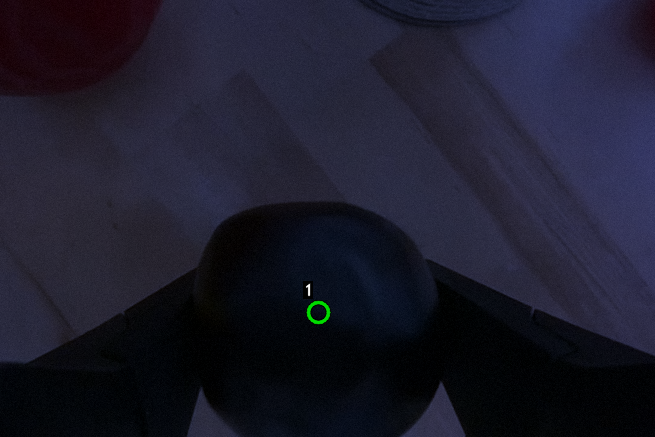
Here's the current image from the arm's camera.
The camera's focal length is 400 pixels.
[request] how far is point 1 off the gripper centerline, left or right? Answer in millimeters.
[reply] left 5 millimeters
